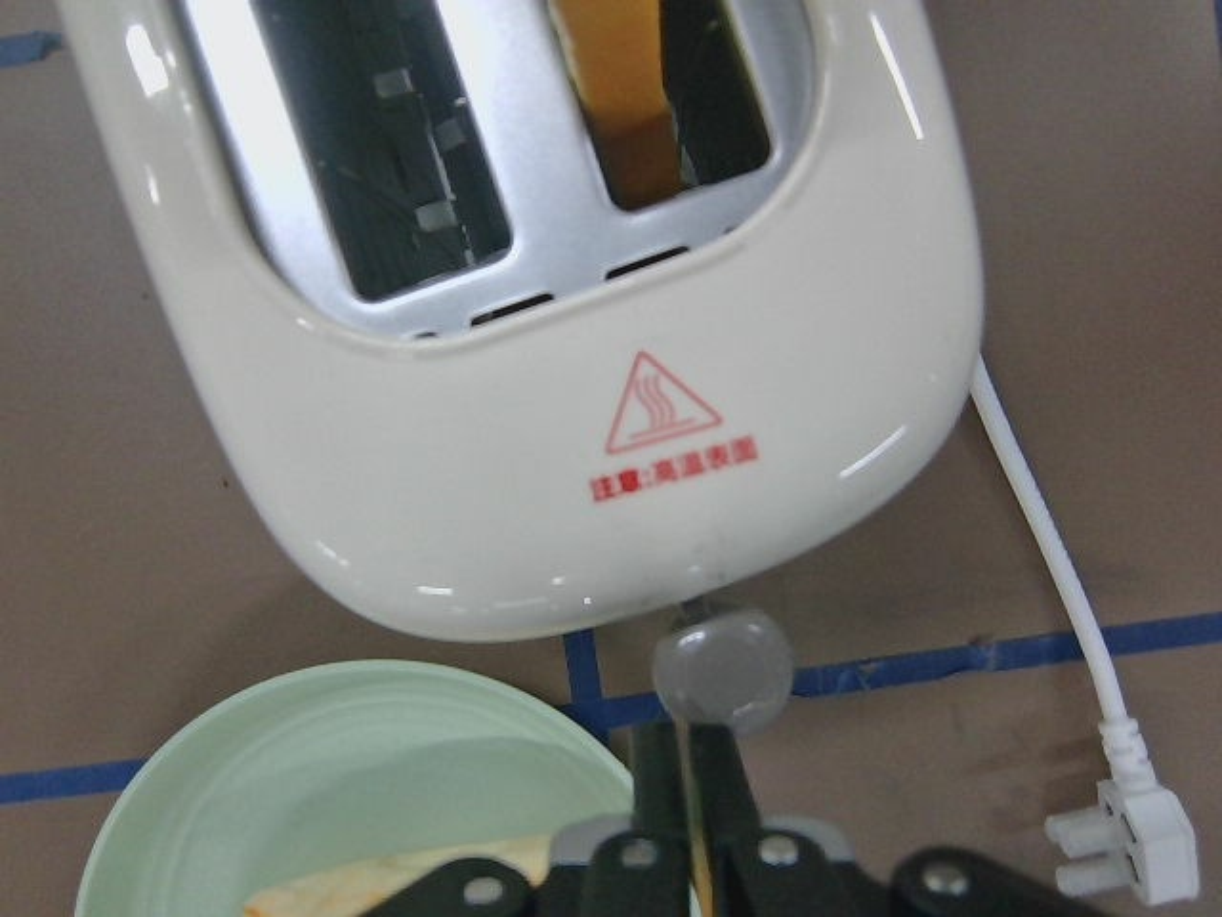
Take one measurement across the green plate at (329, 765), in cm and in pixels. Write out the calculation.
Real size ≈ 15.3 cm
Edges: (97, 840), (562, 715)
Apparent size = sqrt((562 - 97)^2 + (840 - 715)^2) = 482 px
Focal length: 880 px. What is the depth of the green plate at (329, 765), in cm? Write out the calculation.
Distance = focal length * real size / apparent size = 880 * 15.3 / 482 = 27.9 cm
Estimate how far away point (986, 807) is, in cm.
28.7
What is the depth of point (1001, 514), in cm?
28.5
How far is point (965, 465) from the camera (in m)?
0.285
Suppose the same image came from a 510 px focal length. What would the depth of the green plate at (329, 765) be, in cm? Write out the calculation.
Distance = focal length * real size / apparent size = 510 * 15.3 / 482 = 16.2 cm
